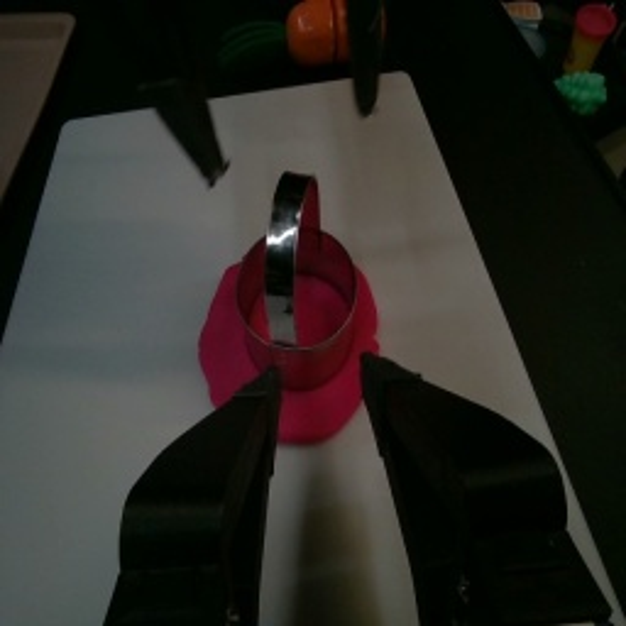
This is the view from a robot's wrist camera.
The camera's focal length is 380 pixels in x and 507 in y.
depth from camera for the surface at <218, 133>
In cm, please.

The depth is 26.0 centimetres.

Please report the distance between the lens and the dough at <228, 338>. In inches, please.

Looks like 7.3 inches.

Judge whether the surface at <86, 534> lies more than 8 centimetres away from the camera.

Yes

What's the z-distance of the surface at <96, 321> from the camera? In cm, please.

Depth: 19.8 centimetres.

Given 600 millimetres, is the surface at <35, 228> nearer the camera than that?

Yes

